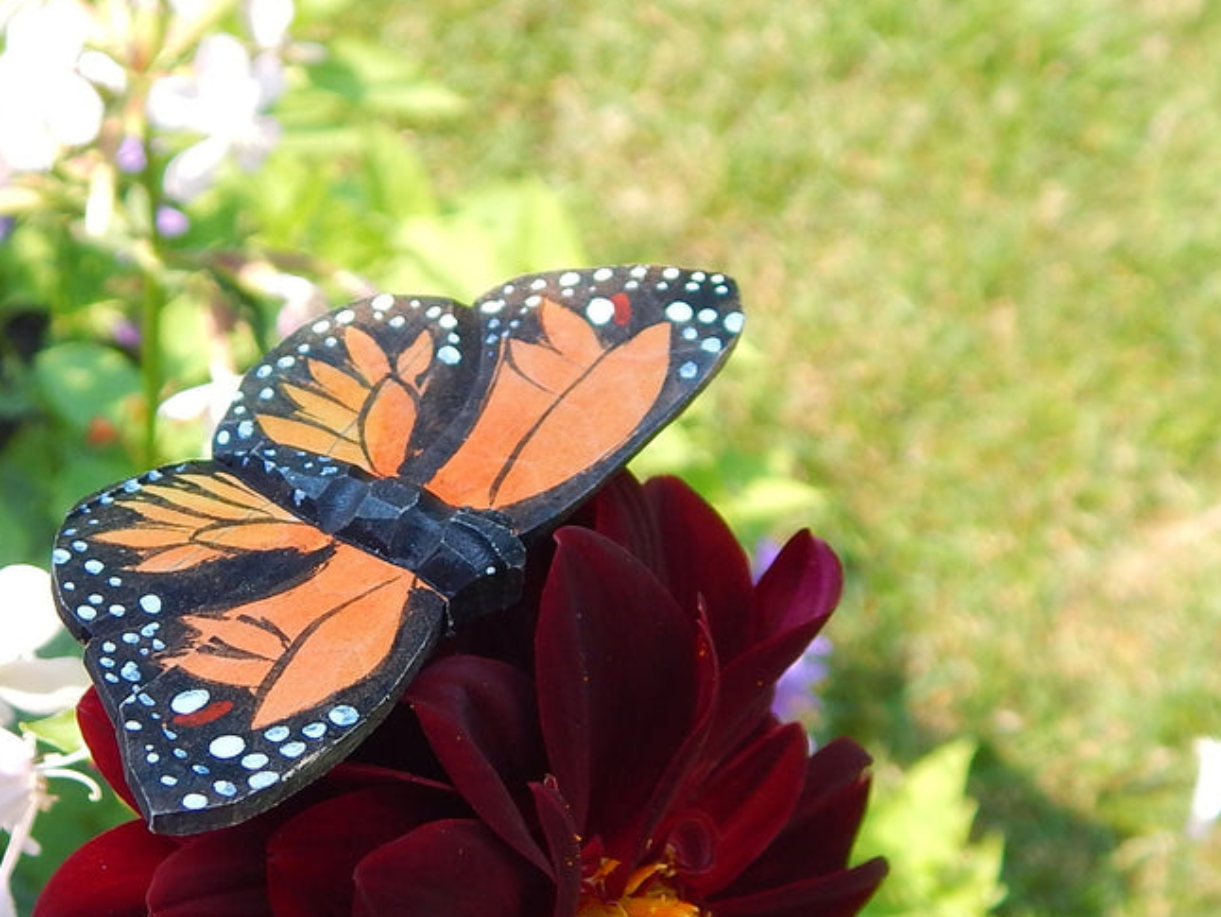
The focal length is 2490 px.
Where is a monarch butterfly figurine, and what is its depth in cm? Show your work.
Location: (363, 519)
Edge pixels: (112, 721), (681, 267)
Apparent size = √((681 - 112)² + (721 - 267)²) = 728 px
Actual size ≈ 7.1 cm
Depth = focal length × actual size / apparent size = 2490 × 7.1 / 728 = 24.3 cm
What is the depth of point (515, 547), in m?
0.232
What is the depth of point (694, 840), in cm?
22.8
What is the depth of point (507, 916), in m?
0.212
